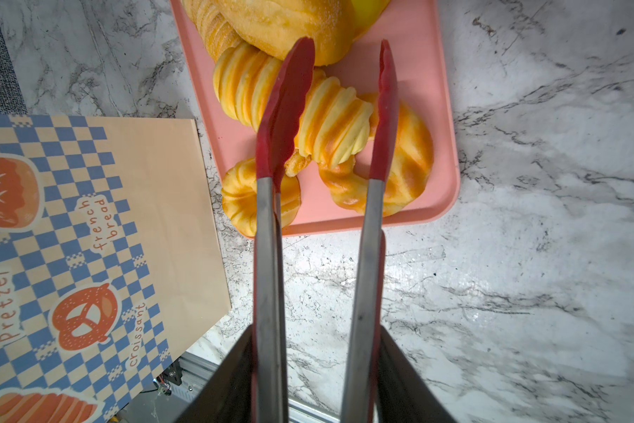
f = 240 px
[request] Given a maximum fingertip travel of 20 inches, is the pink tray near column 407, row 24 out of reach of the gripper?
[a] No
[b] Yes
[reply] [a] No
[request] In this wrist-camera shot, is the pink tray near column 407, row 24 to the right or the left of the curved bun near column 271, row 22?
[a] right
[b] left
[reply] [a] right
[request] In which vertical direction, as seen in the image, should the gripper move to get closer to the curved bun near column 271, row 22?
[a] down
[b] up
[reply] [b] up
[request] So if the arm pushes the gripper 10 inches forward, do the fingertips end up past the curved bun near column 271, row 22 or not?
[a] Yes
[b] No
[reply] [a] Yes
